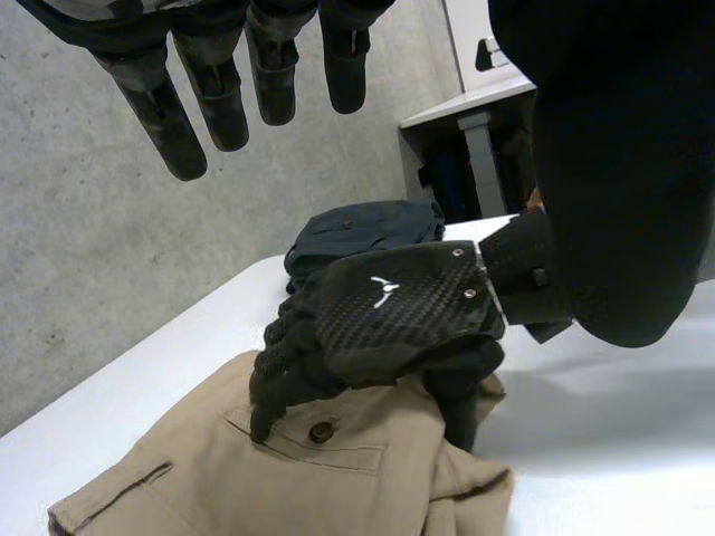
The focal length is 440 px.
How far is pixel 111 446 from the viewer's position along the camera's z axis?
431 millimetres

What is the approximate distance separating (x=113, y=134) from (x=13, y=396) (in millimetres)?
421

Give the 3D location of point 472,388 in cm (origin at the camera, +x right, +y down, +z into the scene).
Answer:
(5.8, 6.0, 22.6)

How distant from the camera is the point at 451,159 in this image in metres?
1.923

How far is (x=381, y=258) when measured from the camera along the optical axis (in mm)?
244

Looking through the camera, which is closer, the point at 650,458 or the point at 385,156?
the point at 650,458

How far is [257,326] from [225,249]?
349 millimetres

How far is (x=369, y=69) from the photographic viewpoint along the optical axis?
1.570 metres

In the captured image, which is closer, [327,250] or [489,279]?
[489,279]

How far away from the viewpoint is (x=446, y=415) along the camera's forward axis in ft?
0.768

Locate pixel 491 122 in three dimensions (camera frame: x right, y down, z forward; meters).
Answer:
(0.491, -0.555, 1.620)

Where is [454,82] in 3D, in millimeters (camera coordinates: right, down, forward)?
(539, -1071, 2463)

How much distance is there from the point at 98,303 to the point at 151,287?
9.3 centimetres

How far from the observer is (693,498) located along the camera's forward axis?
0.216 metres

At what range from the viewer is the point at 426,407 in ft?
0.754

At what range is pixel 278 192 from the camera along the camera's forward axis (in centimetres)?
106.8

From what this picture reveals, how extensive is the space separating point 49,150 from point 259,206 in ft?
1.426

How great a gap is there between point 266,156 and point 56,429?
71.4 centimetres

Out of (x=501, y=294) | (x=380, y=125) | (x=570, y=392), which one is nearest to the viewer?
(x=501, y=294)

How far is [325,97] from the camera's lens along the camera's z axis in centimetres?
129.6

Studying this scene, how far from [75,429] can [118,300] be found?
25.2 cm

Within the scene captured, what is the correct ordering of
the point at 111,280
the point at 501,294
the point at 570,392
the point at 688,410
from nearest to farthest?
the point at 501,294 → the point at 688,410 → the point at 570,392 → the point at 111,280

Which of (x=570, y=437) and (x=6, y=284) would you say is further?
(x=6, y=284)
